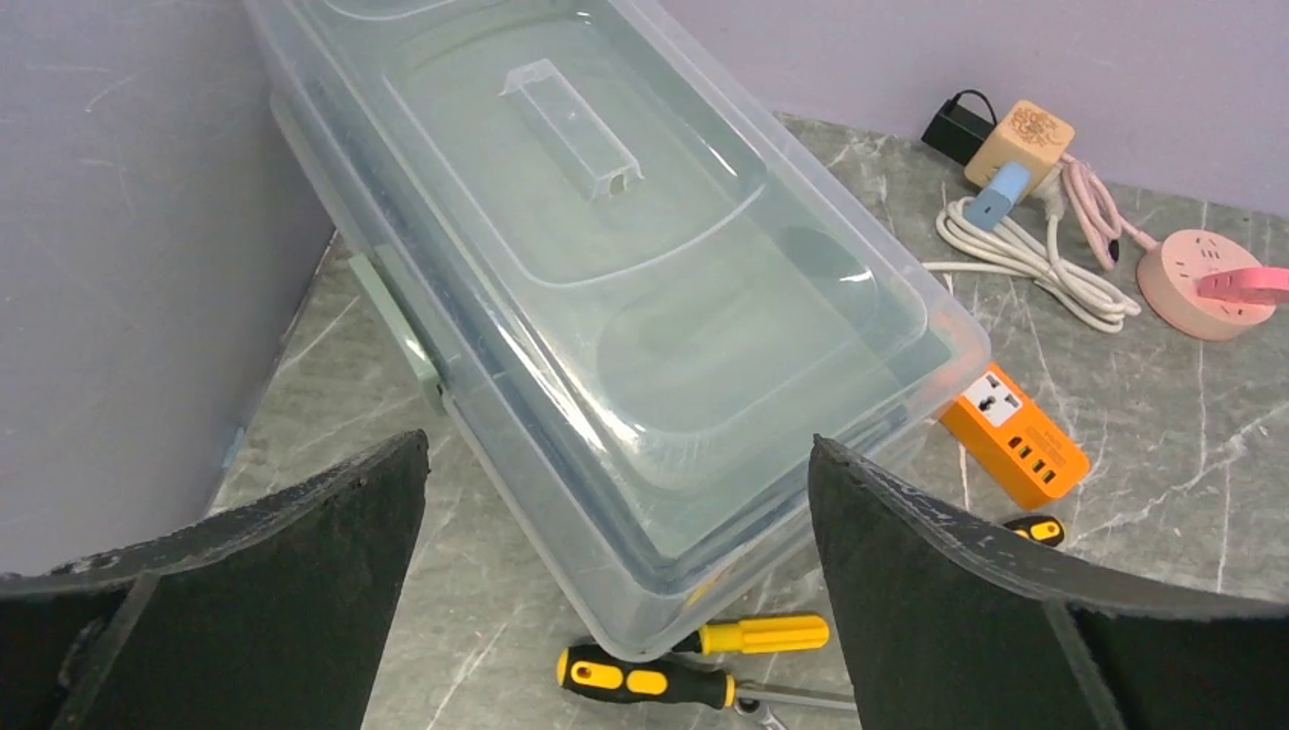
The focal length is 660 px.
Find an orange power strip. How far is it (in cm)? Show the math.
Location: (1000, 425)
Endpoints: (985, 470), (1044, 413)
Size in pixels = √((1044 - 985)² + (470 - 413)²) = 82 px
Actual size ≈ 5.9 cm
Distance from the camera = focal length · actual size / size in pixels = 660 · 5.9 / 82 = 47.5 cm
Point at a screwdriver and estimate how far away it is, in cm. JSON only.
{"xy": [602, 677], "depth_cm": 37.1}
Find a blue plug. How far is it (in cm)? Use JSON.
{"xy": [991, 206], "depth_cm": 55.4}
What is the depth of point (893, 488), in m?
0.109
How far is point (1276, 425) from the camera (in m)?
0.532
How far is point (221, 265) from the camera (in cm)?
41.6
